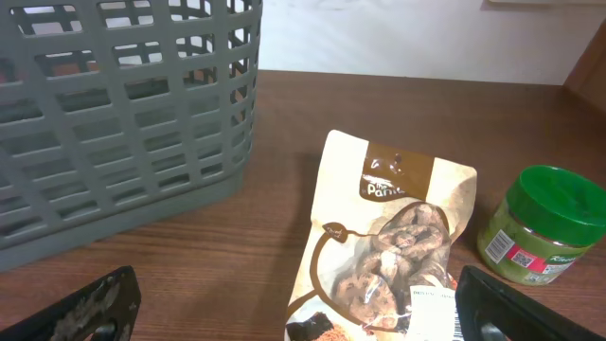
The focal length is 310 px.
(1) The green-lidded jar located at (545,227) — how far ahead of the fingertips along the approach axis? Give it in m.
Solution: 0.115 m
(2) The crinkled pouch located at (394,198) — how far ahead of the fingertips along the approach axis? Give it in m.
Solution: 0.188 m
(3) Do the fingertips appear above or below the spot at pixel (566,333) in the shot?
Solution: above
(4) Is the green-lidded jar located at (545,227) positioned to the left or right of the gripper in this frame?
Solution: right
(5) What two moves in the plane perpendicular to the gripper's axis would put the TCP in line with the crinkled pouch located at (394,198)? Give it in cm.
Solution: right 9.0 cm and down 7.8 cm
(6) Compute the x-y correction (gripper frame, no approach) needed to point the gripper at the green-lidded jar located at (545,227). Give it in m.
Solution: right 0.180 m and down 0.061 m
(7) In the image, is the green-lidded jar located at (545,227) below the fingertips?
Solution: no
